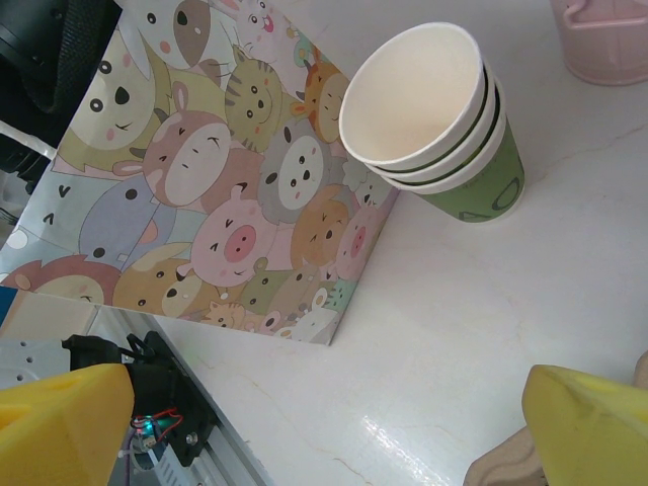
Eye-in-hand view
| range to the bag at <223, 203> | 24.0 cm. |
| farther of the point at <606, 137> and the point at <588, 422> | The point at <606, 137>. |
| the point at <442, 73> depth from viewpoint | 23.7 cm. |
